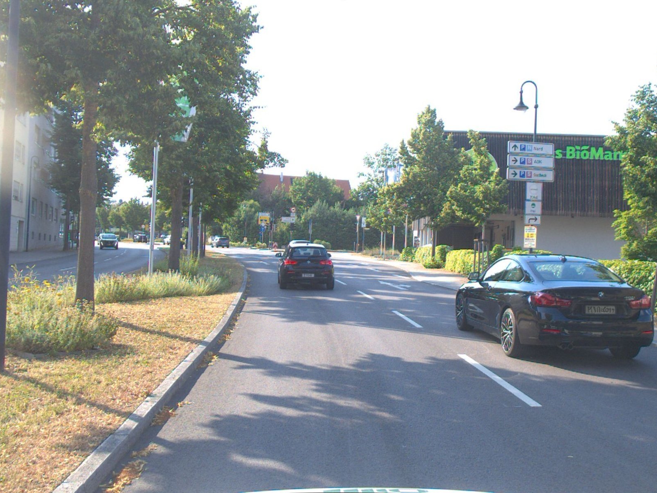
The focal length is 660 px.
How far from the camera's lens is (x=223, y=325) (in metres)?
11.4

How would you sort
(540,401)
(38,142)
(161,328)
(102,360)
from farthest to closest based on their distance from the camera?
(38,142) > (161,328) > (102,360) > (540,401)

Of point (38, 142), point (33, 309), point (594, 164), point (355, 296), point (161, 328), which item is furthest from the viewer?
point (38, 142)

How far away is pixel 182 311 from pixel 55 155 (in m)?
57.9

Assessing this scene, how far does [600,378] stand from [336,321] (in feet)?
20.2

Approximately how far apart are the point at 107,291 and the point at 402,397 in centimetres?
988

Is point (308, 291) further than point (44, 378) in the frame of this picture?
Yes

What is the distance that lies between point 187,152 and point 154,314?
10.1 meters

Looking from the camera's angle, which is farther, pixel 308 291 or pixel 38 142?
pixel 38 142

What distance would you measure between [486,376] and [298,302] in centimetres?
976

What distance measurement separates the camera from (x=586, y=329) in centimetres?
801

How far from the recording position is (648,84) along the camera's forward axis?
43.3 feet

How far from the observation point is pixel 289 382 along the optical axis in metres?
7.31

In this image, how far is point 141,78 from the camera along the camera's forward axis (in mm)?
9747

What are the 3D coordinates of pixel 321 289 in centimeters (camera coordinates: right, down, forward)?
(-22, 132, 2140)

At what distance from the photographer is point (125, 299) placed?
1501 cm

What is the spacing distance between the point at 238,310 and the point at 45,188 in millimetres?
49973

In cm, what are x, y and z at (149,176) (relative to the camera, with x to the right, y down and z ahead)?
(-560, -209, 2090)

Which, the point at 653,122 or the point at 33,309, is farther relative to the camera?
the point at 653,122

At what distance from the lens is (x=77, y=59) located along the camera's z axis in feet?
30.6

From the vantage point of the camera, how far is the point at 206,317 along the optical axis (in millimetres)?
12336

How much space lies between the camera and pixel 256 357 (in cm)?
889

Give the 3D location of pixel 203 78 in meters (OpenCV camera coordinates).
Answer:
(-2.24, -2.87, 11.91)
